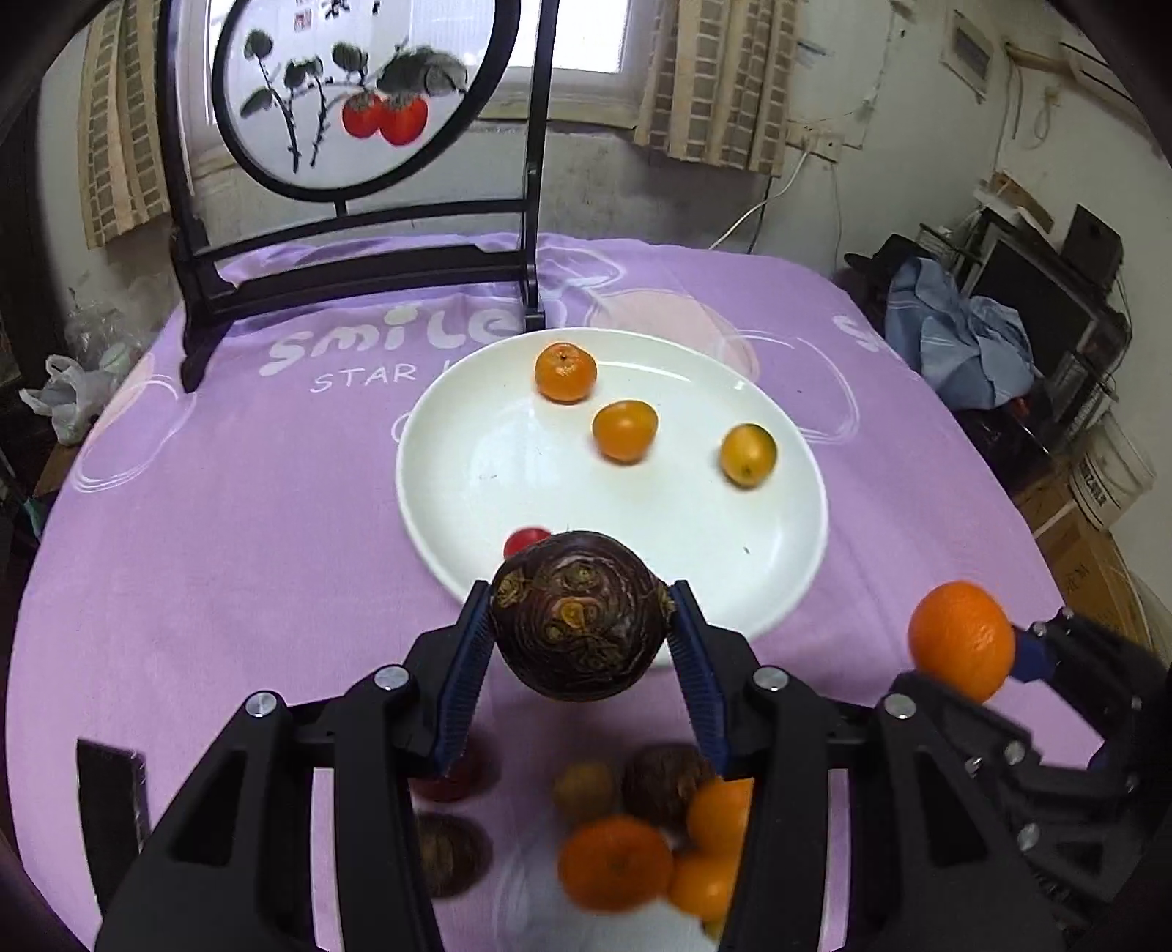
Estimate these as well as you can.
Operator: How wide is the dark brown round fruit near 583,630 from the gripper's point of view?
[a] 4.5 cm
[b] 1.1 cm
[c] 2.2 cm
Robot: [a] 4.5 cm
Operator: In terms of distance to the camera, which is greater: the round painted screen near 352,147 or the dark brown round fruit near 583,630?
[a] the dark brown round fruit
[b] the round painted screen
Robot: [b] the round painted screen
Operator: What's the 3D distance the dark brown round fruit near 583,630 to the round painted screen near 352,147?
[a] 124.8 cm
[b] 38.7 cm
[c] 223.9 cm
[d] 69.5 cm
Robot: [b] 38.7 cm
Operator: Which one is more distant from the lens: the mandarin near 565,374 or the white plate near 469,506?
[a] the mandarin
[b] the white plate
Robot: [a] the mandarin
